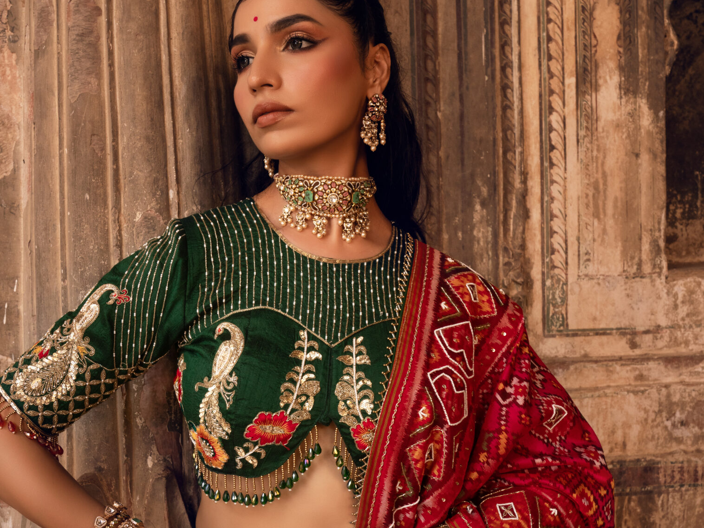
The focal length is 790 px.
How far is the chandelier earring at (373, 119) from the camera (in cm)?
86.5
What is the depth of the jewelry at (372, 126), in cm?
86.5
